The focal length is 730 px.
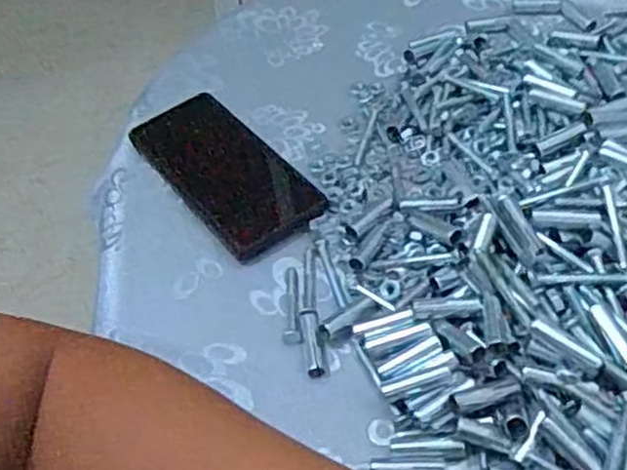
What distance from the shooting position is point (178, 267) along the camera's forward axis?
486mm

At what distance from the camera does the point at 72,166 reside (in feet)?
5.546

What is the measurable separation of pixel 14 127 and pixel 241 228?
1422 mm

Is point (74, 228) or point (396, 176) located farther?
point (74, 228)

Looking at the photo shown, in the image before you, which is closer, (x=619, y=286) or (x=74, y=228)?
(x=619, y=286)

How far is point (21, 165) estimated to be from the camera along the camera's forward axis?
5.649 ft

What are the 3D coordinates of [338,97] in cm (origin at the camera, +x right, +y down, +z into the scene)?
(2.0, -11.0, 58.6)

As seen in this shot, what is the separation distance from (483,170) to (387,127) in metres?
0.085

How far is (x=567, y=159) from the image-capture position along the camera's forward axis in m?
0.489

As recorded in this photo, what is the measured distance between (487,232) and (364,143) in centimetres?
14.0

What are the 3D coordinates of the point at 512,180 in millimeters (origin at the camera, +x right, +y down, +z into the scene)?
(132, -36, 493)

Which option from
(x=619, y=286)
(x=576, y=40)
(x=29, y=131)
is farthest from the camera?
(x=29, y=131)

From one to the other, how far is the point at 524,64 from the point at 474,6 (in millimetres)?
123

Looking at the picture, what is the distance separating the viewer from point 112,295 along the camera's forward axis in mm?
478

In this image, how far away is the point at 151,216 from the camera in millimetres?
525

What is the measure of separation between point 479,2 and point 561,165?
240 millimetres

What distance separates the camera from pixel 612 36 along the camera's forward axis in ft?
1.974

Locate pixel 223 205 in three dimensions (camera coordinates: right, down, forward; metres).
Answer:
(-0.064, -0.021, 0.525)

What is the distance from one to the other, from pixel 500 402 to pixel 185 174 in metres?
0.283

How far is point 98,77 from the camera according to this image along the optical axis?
71.83 inches

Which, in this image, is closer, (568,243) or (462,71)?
(568,243)

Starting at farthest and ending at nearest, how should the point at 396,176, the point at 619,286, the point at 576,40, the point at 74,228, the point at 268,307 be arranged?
1. the point at 74,228
2. the point at 576,40
3. the point at 396,176
4. the point at 268,307
5. the point at 619,286

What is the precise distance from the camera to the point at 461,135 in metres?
0.534
